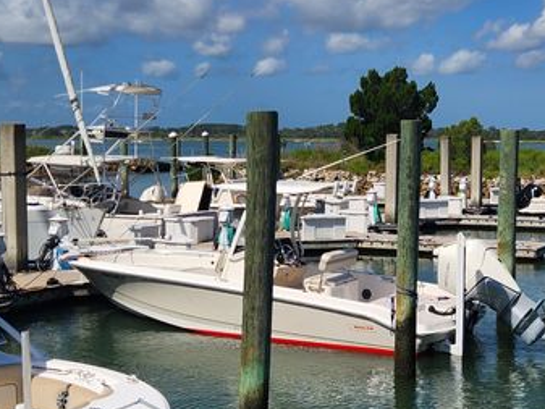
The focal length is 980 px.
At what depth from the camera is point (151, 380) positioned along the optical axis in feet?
49.5

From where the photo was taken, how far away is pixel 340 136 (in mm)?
61570

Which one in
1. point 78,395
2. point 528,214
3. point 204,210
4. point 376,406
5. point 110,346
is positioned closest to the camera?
point 78,395

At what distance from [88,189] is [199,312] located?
416 inches

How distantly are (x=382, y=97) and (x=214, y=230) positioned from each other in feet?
104

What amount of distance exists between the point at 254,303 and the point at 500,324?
8.54m

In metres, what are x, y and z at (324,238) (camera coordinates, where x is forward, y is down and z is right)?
(28.20, 0.98, 1.50)

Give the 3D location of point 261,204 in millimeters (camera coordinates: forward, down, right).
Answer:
(9840, 0, -112)

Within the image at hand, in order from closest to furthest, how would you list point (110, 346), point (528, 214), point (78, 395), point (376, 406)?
1. point (78, 395)
2. point (376, 406)
3. point (110, 346)
4. point (528, 214)

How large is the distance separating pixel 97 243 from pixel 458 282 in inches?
414

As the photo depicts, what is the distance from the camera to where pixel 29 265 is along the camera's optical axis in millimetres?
22028

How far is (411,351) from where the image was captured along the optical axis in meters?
14.0

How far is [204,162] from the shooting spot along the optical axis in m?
27.8

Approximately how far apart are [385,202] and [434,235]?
7.38 feet

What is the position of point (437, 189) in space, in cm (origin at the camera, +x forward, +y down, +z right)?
(3826, -58, 651)

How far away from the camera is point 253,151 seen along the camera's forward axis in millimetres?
9845

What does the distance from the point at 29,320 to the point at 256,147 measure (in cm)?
1063

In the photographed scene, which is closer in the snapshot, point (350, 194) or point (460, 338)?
point (460, 338)

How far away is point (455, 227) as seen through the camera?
3357 centimetres

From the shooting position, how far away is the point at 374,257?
27.9m

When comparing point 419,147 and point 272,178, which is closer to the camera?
point 272,178

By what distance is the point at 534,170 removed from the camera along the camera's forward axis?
51.3m
